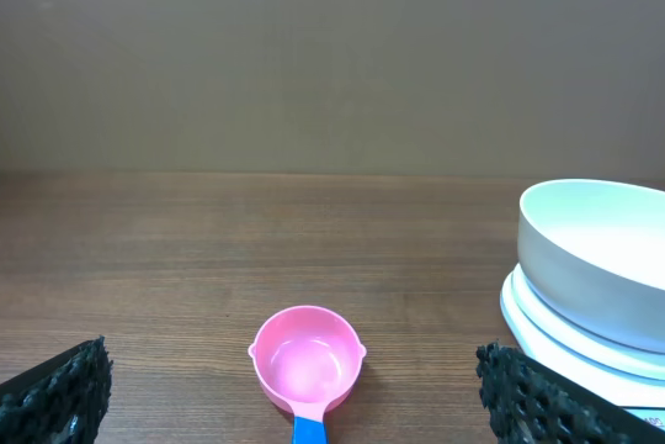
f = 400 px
range to the scale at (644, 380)	0.264 m.
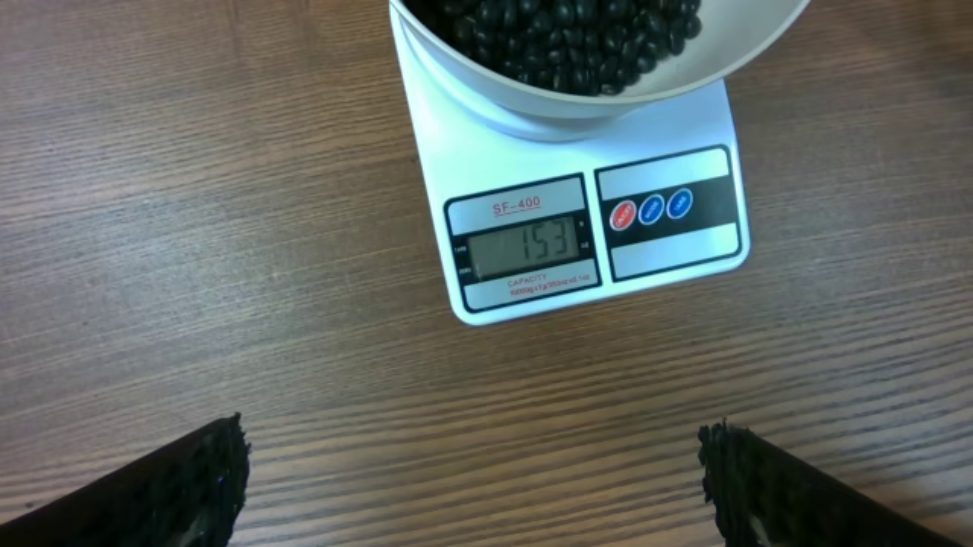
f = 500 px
range to the scale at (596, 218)	0.237 m.
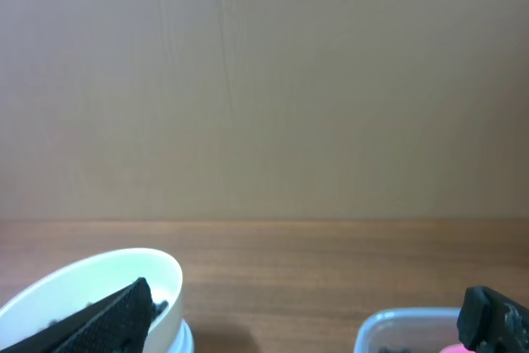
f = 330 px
range to the bowl at (102, 273)	0.374 m.
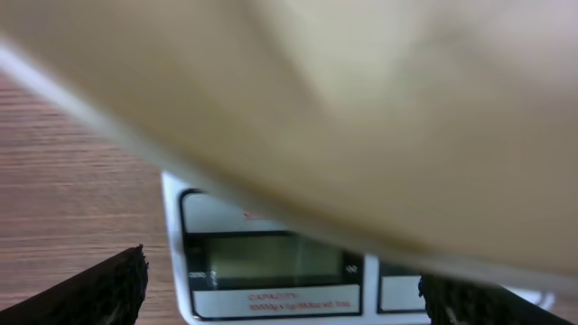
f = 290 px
range to the scale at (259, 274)	0.111 m.
